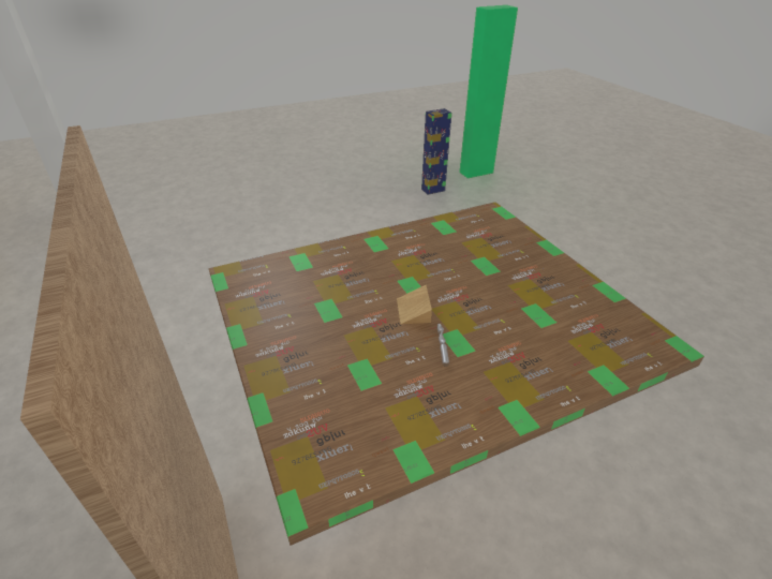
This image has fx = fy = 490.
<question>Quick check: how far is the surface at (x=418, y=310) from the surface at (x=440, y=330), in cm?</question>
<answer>6.2 cm</answer>
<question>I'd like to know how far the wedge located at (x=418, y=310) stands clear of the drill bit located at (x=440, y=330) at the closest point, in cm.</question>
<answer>2.0 cm</answer>
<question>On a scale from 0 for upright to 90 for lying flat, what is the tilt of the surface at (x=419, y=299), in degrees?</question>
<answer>61 degrees</answer>
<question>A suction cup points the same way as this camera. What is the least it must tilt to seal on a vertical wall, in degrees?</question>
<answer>38 degrees</answer>
